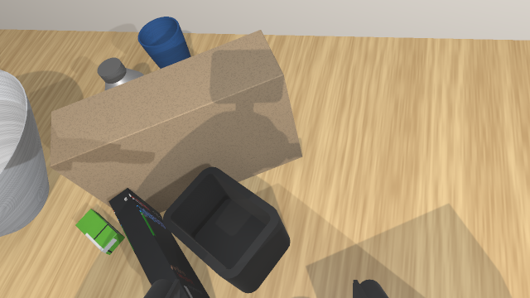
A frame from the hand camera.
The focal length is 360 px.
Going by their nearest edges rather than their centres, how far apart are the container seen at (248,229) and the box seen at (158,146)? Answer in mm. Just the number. 13
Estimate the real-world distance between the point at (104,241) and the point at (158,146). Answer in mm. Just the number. 161
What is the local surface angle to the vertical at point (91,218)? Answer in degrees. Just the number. 89
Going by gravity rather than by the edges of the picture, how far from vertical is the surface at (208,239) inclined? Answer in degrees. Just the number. 90
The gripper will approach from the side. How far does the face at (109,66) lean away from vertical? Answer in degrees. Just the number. 90
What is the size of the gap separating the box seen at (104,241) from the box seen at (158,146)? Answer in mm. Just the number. 19
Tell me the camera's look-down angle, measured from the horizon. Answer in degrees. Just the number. 57
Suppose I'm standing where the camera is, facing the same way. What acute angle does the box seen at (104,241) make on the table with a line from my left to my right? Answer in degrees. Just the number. 37
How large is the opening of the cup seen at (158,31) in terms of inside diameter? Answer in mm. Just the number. 55
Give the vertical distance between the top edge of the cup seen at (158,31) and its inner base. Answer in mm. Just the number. 90
